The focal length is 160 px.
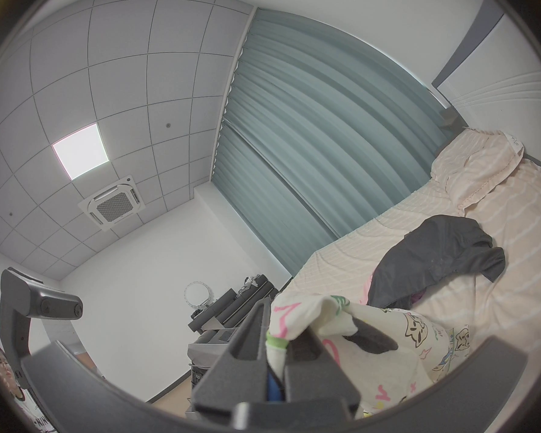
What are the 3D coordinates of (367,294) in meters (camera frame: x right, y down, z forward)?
(0.382, 0.304, 0.518)

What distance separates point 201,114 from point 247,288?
9.833 ft

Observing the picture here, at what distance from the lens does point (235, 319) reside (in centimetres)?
233.6

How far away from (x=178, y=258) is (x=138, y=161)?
194.2cm

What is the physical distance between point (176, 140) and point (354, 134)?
237.5cm

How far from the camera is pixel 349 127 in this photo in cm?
125.1

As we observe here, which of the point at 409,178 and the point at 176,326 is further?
the point at 176,326

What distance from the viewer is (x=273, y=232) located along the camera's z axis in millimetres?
2799

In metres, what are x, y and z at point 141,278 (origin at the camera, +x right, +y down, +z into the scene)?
(-2.479, 1.174, 2.358)

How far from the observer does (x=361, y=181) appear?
1.423 metres

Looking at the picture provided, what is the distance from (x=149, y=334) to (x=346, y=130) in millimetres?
4163

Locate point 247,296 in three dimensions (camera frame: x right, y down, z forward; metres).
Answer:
(-0.415, 1.439, 2.643)

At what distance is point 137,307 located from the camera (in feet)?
6.821

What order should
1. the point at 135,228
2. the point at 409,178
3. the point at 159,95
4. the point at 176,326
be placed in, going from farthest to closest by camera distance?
the point at 135,228 → the point at 176,326 → the point at 159,95 → the point at 409,178

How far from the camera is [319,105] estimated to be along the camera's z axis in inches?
52.21

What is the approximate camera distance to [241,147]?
2.327 meters

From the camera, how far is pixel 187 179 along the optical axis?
114.58 inches

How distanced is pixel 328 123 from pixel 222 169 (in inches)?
87.13

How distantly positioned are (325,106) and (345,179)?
76.2 centimetres

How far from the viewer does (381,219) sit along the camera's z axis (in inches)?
42.32

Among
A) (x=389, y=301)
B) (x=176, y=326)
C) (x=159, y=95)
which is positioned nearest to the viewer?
(x=389, y=301)

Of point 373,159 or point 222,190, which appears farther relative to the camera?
point 222,190

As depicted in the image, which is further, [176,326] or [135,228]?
[135,228]
